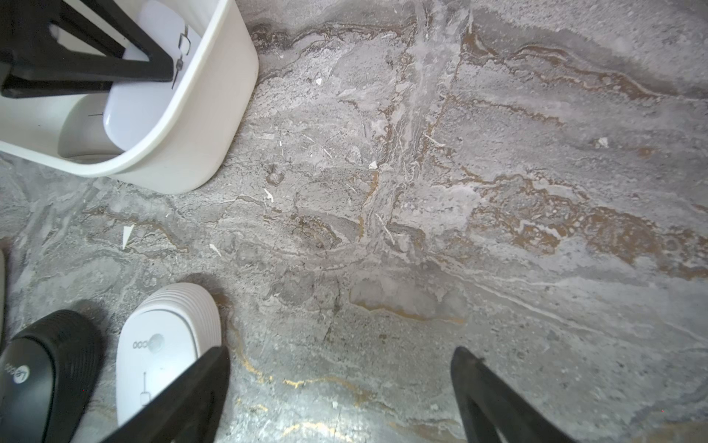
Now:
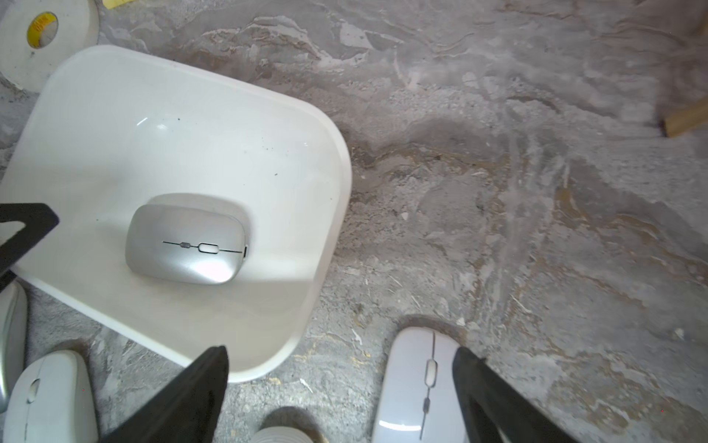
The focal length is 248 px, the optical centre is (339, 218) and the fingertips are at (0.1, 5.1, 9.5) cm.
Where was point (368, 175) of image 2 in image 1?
[286, 54]
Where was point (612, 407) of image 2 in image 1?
[539, 226]
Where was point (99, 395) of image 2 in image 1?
[11, 289]
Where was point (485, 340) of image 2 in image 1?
[398, 178]
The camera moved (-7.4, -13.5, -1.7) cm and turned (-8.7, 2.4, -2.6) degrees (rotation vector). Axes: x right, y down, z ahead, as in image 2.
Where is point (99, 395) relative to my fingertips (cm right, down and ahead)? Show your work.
Match in image 1: (11, 289)
Lens distortion: small
With the camera's turn undone = (11, 289) rotated by (8.7, -2.4, 2.6) degrees = (-11, 237)
Parallax in y = 237 − 395 = -158 px
Pixels from centre = 237 − 218 = 19 px
Depth = (focal length × move down − pixels from centre × move ahead) ÷ parallax = (248 × (-13.5) − 19 × (-1.7)) ÷ (-158) = (-3348 − (-32.3)) ÷ (-158) = -3315.7 ÷ (-158) = 21.0 cm
Right of the camera ≈ -20.4 cm
Down from the camera ≈ 14.1 cm
Offset = (right, down, depth) − fingertips = (-20.4, 14.1, 21.0) − (0.1, 5.1, 9.5) = (-20.5, 9.0, 11.5) cm
Would closing now pinch that exact spot? no
